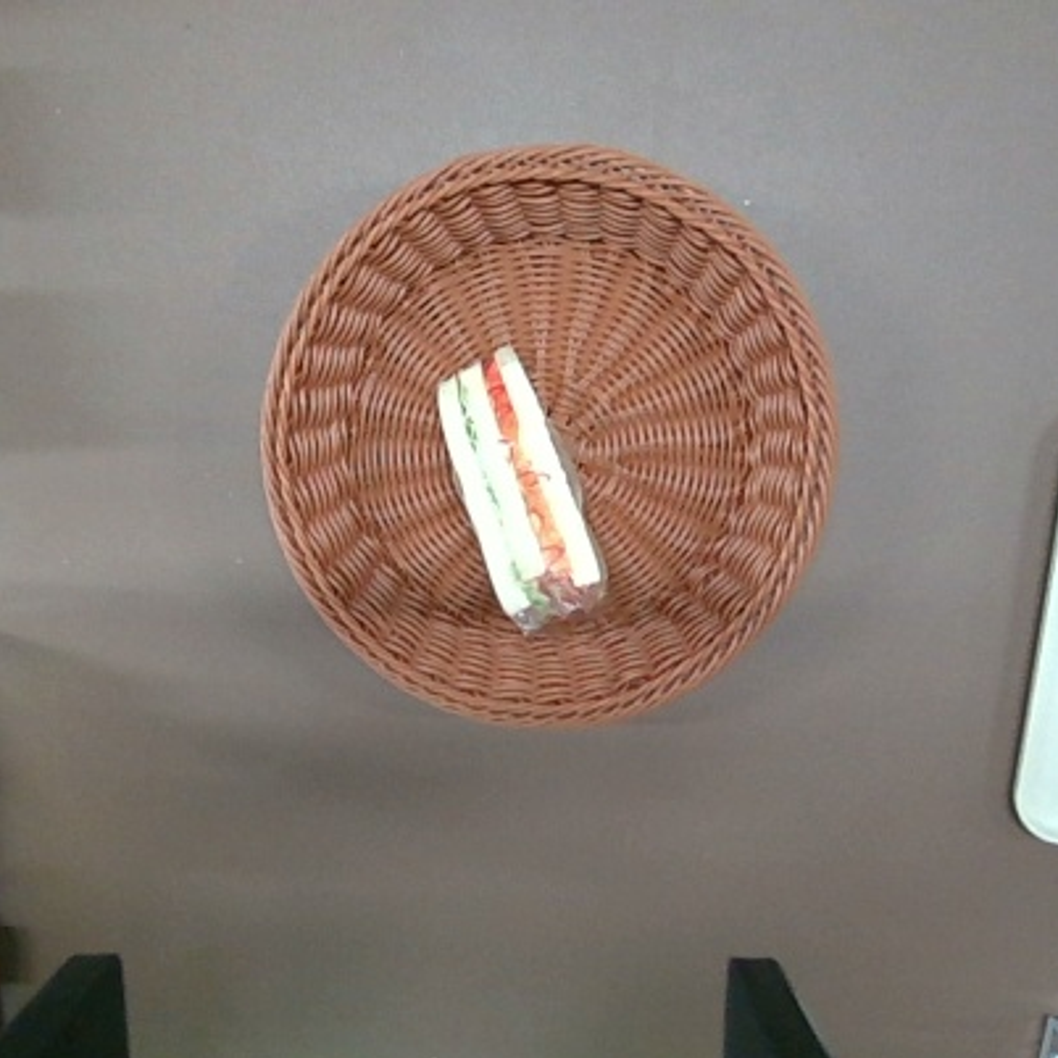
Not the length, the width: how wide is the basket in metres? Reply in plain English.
The real-world width of the basket is close to 0.291 m.
